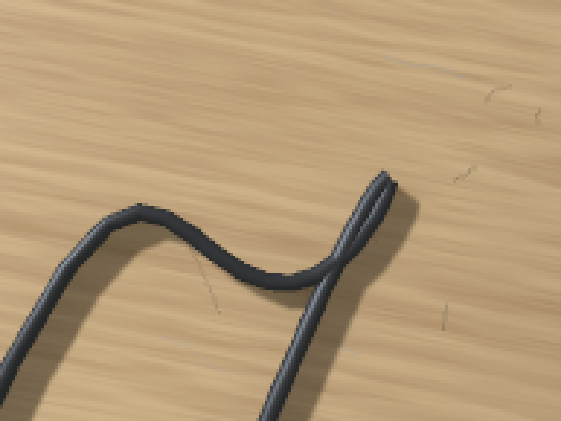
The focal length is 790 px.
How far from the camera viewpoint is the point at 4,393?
5.56 inches

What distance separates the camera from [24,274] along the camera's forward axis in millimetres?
147

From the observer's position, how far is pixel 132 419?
14.8cm

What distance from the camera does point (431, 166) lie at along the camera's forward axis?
16.3 centimetres

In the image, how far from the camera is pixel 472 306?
0.16 meters

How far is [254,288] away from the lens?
0.15m
